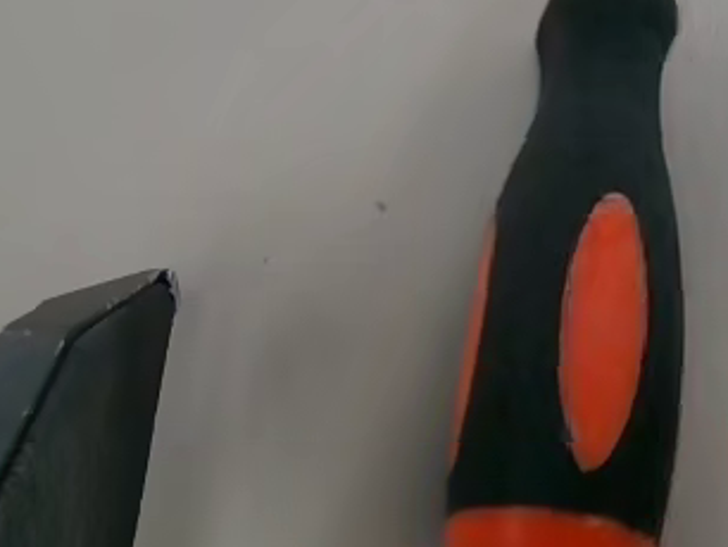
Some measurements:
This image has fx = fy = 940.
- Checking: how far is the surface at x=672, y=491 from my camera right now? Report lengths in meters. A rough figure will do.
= 0.11
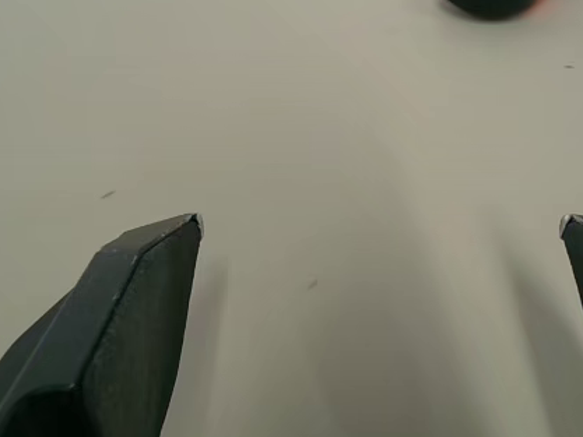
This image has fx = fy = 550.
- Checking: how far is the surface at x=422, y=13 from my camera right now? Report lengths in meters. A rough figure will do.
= 0.20
